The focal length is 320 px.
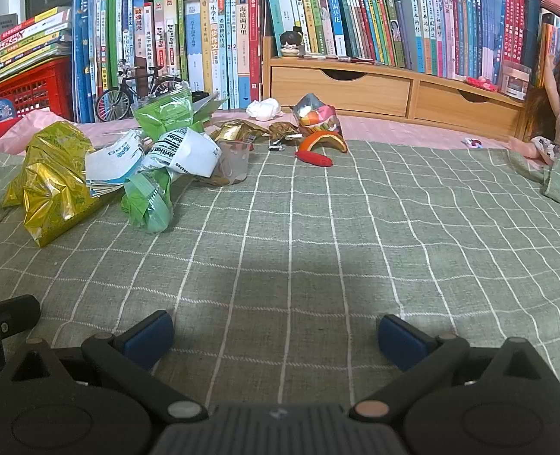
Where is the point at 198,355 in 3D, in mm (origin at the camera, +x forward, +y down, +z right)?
(133, 58, -37)

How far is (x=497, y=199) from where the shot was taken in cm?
26.6

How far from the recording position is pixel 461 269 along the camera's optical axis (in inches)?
7.14

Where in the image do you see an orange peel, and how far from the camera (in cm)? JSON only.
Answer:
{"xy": [324, 141], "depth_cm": 33.0}

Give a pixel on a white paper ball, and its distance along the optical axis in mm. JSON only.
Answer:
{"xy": [264, 108], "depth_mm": 432}

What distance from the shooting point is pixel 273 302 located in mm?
162

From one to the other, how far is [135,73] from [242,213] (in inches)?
16.76

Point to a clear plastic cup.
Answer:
[234,166]

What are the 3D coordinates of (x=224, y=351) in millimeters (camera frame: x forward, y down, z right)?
(136, 56, -25)

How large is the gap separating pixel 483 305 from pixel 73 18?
0.673m

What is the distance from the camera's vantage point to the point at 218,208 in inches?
9.24

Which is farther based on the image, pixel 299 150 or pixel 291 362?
pixel 299 150

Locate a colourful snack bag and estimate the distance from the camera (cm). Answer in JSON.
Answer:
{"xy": [316, 116], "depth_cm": 34.0}

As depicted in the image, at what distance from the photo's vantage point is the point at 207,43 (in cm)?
47.8

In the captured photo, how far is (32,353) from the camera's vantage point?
0.209ft

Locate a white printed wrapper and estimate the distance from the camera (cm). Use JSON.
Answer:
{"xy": [188, 155], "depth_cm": 20.9}

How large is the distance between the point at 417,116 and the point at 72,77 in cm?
61.6

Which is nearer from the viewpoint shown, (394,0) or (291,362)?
(291,362)

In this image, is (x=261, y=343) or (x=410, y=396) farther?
(x=261, y=343)

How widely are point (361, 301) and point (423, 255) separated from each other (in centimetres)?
6.3

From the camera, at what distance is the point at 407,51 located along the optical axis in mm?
475

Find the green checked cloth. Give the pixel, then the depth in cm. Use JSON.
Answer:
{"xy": [326, 241], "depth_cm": 20.4}

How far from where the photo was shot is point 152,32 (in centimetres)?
44.4
